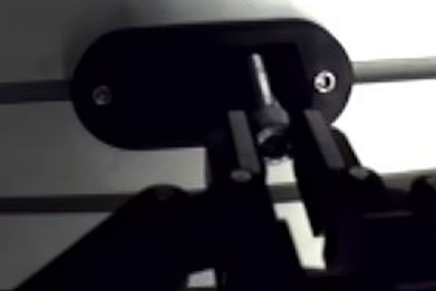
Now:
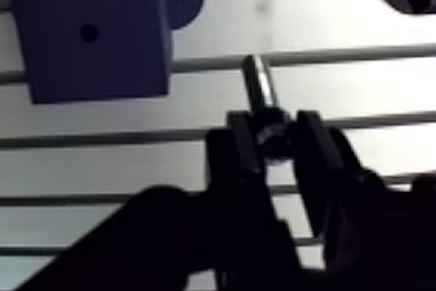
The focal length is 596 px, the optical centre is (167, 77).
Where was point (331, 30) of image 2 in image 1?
[17, 168]
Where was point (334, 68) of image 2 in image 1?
[34, 224]
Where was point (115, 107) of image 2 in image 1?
out of view
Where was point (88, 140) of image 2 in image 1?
out of view
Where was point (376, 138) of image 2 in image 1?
out of view
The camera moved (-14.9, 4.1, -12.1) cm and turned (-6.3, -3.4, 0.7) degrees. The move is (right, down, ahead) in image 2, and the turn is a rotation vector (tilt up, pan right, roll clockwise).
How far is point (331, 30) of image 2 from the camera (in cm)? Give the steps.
Same point in image 1: (17, 168)
Lens distortion: too large to triangulate
Estimated depth ~ 36.1 cm
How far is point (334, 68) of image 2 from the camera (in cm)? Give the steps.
Same point in image 1: (34, 224)
Lens distortion: too large to triangulate
Estimated depth ~ 37.3 cm
